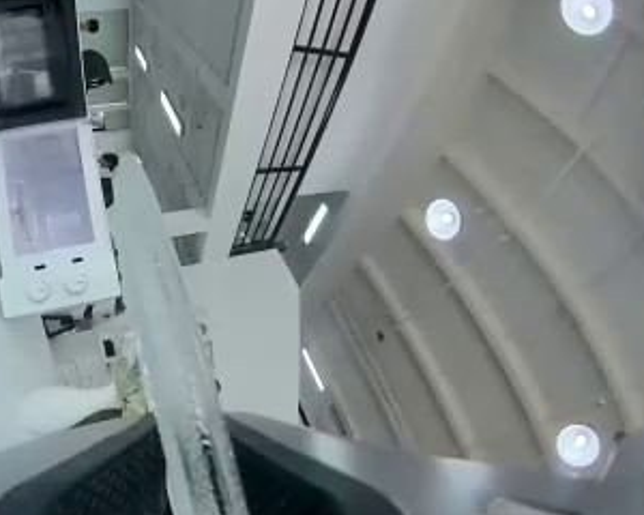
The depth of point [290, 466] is 3 inches.
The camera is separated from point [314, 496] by 3 inches.
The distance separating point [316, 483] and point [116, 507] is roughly 2 inches.
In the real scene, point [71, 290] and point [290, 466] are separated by 26 inches, point to point.
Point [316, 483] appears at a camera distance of 3 inches.
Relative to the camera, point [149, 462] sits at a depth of 3 inches.
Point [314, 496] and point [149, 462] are 2 inches apart.
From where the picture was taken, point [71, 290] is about 20 inches away.
